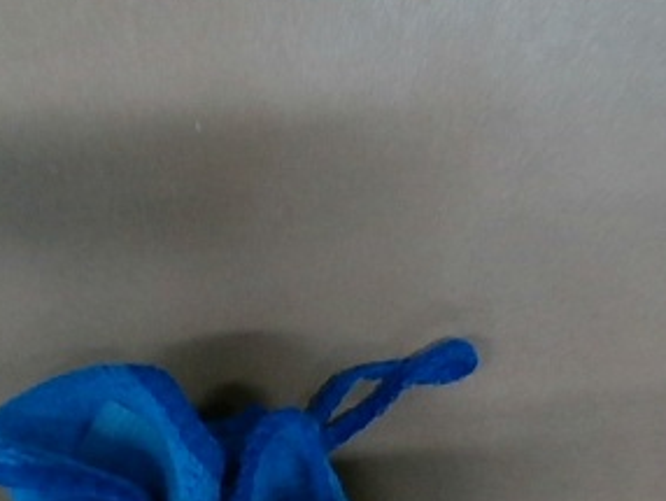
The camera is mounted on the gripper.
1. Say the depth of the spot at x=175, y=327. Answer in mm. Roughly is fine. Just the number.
191
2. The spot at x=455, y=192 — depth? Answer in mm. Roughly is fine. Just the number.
185
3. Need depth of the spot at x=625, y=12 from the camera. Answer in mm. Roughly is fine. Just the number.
177
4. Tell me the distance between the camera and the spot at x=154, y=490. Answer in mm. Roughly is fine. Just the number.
167
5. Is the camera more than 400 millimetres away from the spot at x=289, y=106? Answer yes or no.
No.
